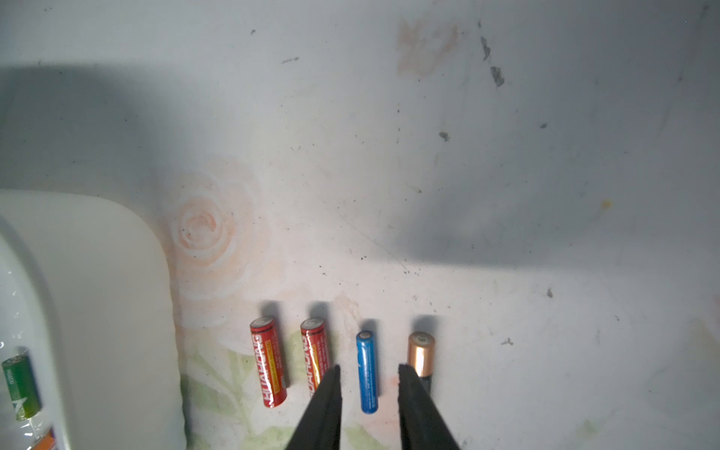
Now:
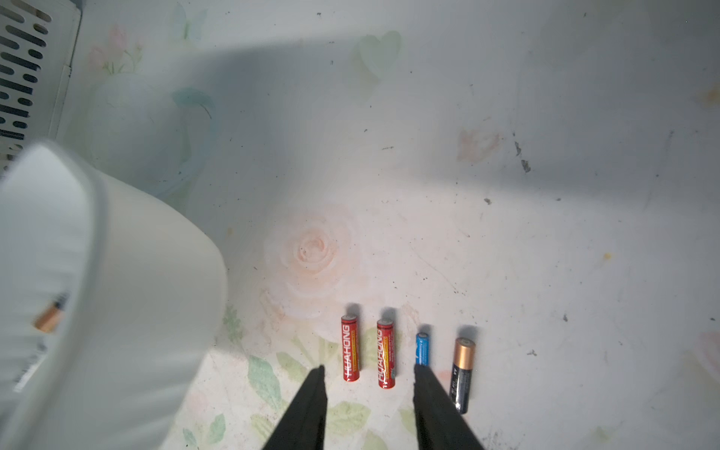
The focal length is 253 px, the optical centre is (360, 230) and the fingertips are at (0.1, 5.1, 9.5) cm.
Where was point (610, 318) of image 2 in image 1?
[605, 288]
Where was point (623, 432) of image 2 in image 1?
[613, 423]
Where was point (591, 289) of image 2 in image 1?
[583, 252]
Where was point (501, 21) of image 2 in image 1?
out of view
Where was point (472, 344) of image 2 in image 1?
[430, 341]
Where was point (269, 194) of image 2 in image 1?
[120, 151]
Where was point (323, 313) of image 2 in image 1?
[228, 318]
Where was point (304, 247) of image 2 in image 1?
[187, 227]
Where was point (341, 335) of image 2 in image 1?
[253, 348]
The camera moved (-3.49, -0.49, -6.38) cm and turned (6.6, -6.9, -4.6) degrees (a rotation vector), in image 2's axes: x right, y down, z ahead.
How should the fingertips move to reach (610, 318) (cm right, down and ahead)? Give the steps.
Same point in image 1: (605, 288)
Lens distortion: small
Without the rotation = (605, 288) rotated by (-6.6, 6.9, 4.6) degrees = (677, 355)
Shift in x = 677 - 610 = 67 px
Pixels from centre = 677 - 360 = 317 px
Depth = (focal length * move right - pixels from centre * move ahead) / shift = (253 * (-3.49) - 317 * (-6.38)) / 67 = (-882.97 - (-2022.46)) / 67 = 1139.49 / 67 = 17.0 cm
Right of the camera ~ 16.9 cm
Down from the camera ~ 5.6 cm
From the fingertips = (right, down, depth) - fingertips = (16.9, 5.6, 17.0) - (0.1, 5.1, 9.5) = (16.8, 0.5, 7.5) cm
Between the fingers? no
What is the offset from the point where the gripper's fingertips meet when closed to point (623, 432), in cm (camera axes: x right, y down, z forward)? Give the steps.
Same point in image 1: (613, 423)
Lens distortion: small
Without the rotation = (613, 423) rotated by (-6.6, 6.9, 4.6) degrees = (698, 538)
Shift in y = 538 - 432 = 106 px
Pixels from centre = 538 - 230 = 308 px
Depth = (focal length * move down - pixels from centre * move ahead) / shift = (253 * (-0.49) - 308 * (-6.38)) / 106 = (-123.97 - (-1965.04)) / 106 = 1841.07 / 106 = 17.4 cm
Right of the camera ~ 18.2 cm
Down from the camera ~ 13.1 cm
From the fingertips = (right, down, depth) - fingertips = (18.2, 13.1, 17.4) - (0.1, 5.1, 9.5) = (18.1, 8.0, 7.9) cm
Between the fingers? no
